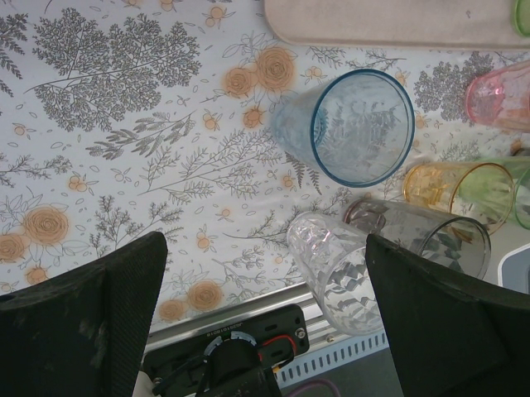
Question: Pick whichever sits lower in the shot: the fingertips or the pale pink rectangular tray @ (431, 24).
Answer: the fingertips

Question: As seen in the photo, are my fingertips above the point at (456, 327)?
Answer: yes

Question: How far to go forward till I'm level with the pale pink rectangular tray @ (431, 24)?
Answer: about 12.3 in

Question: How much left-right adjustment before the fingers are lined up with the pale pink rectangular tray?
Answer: right: 7.5 in

